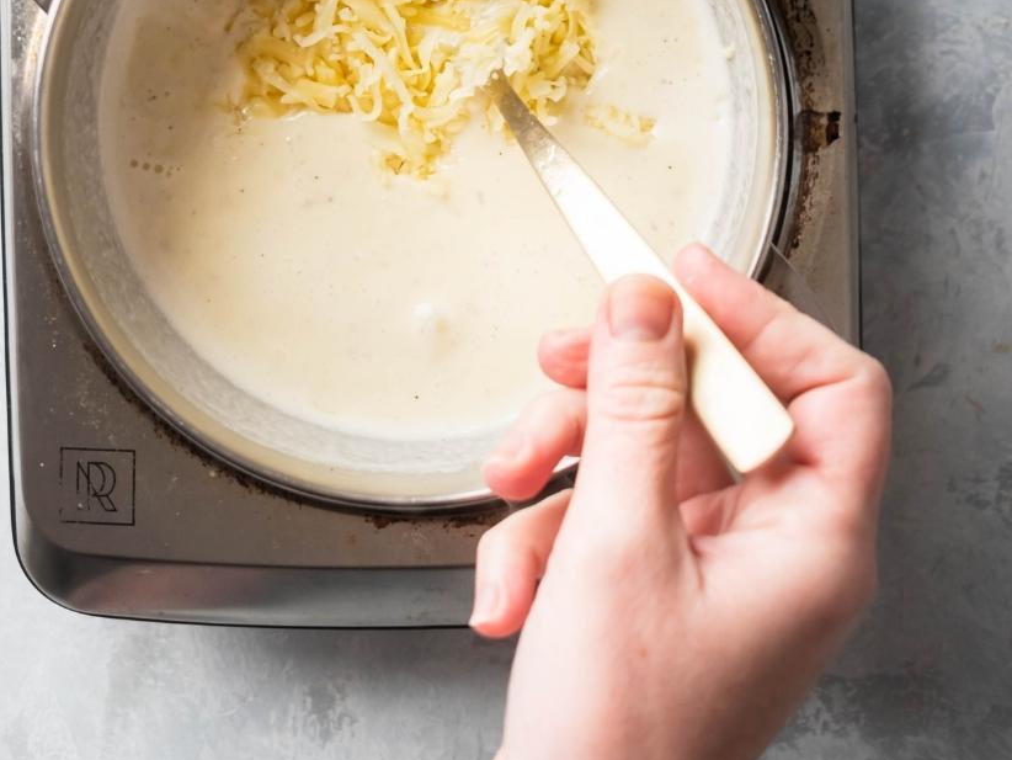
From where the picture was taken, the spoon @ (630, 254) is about 56.0 cm away.
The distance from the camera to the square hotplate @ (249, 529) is 64.3 cm.
